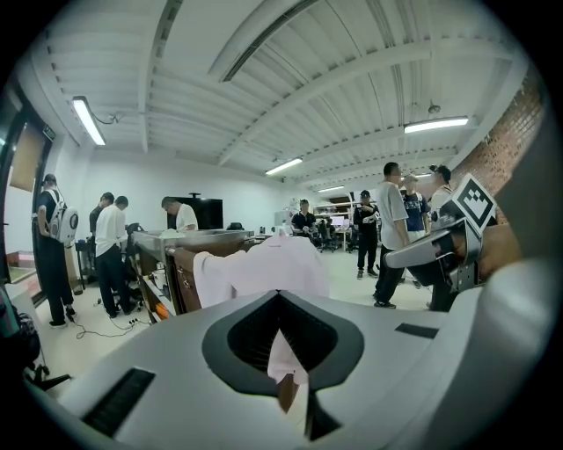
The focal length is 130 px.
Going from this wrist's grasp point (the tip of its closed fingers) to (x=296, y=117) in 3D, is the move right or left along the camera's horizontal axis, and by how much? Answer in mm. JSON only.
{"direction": "right", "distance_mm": 299}

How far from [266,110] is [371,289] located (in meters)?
3.348

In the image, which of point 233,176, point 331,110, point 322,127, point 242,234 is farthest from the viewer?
point 233,176

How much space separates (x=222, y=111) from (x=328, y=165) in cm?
349.4

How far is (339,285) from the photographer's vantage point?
2069mm

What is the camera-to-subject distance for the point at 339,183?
16.934 feet

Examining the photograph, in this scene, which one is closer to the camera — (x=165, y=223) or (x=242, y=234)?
(x=242, y=234)

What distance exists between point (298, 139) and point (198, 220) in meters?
2.802

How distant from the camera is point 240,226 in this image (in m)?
3.689

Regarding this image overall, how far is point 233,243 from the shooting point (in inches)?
21.17

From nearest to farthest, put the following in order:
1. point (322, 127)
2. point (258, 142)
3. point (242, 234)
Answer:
point (242, 234), point (322, 127), point (258, 142)

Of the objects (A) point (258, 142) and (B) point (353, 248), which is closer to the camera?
(A) point (258, 142)

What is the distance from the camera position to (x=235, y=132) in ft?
7.421

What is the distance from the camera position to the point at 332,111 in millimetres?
1730

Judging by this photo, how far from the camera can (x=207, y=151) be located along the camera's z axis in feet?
9.324

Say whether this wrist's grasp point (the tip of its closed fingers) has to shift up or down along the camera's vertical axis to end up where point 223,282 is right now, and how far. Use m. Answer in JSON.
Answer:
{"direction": "down", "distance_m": 0.048}

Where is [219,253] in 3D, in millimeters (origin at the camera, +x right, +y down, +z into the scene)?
(-222, 118, 462)

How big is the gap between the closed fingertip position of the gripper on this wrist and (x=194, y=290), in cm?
29.9

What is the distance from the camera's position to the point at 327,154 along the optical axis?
293.6cm

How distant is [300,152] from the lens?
126.84 inches

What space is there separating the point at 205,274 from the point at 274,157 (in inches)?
149.01

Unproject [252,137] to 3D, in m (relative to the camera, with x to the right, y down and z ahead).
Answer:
(-0.509, -1.588, 2.215)

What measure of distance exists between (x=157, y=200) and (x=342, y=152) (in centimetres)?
468.0

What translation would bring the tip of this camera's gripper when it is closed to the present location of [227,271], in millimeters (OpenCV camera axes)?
(-93, 28, 93)

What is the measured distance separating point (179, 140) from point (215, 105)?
134.6 cm

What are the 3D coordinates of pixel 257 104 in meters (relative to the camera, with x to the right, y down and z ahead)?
(-0.334, -1.804, 1.614)

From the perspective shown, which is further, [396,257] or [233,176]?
[233,176]
